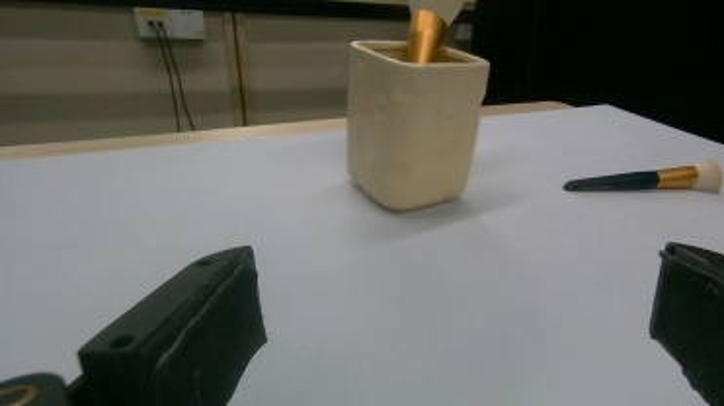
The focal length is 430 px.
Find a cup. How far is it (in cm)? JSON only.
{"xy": [414, 102], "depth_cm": 27.2}
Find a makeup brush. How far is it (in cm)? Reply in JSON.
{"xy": [701, 176], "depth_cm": 41.4}
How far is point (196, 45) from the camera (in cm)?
124.5
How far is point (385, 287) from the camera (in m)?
0.247
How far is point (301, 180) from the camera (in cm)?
35.2
